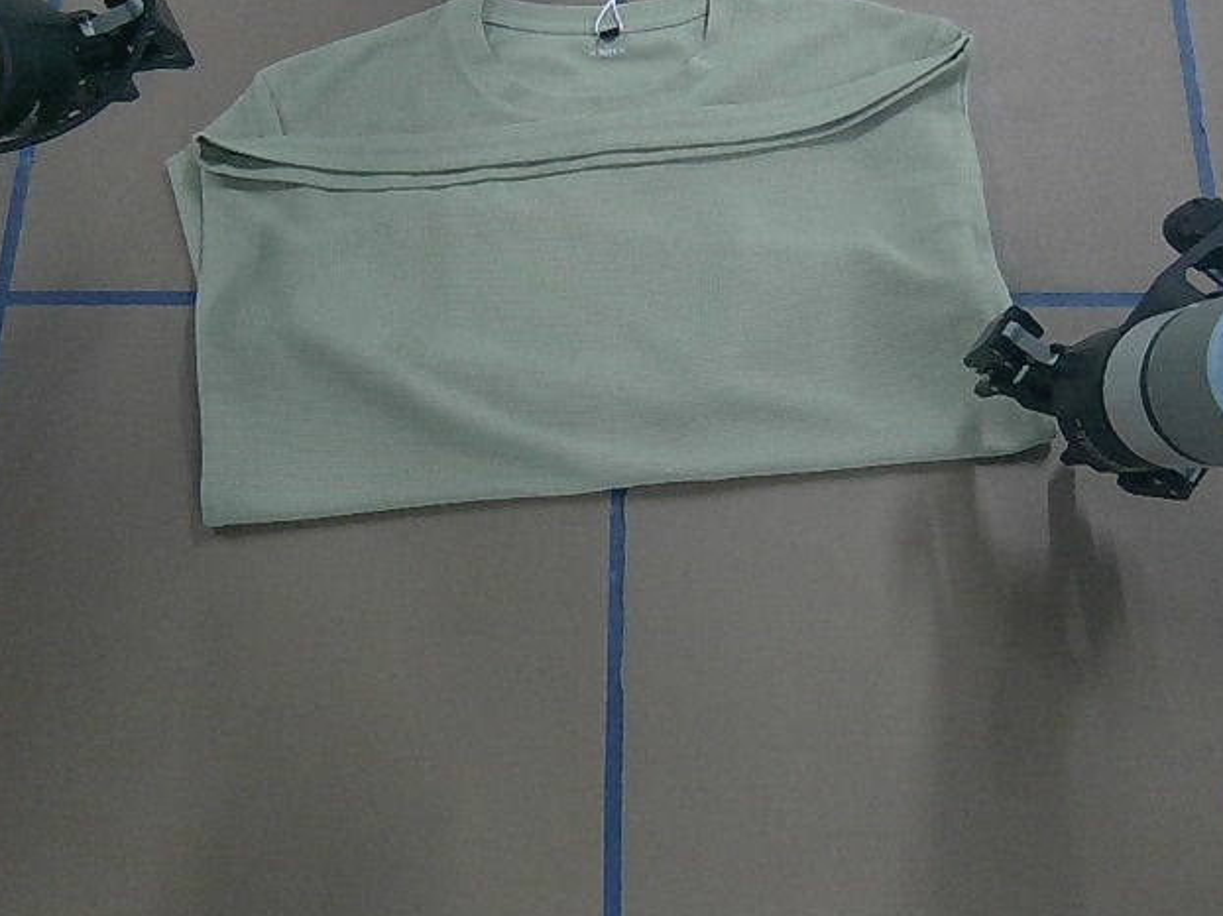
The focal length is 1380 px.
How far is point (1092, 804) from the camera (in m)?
0.789
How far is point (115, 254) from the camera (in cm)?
90.2
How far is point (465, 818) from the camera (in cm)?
78.3
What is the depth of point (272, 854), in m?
0.772
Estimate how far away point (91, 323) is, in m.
0.892
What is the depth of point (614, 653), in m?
0.817
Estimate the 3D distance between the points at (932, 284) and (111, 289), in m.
0.533
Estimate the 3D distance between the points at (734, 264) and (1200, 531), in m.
0.335
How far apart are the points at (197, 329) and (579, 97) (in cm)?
30.0
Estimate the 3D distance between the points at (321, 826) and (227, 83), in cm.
51.3
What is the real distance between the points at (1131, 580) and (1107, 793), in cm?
12.9
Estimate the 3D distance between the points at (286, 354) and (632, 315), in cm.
21.8
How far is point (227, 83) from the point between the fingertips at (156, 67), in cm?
12.9
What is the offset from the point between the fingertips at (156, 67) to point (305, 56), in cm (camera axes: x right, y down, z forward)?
5.7, -4.6, 13.1
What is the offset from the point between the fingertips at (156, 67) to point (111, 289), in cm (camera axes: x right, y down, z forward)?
-5.4, 12.5, 6.8
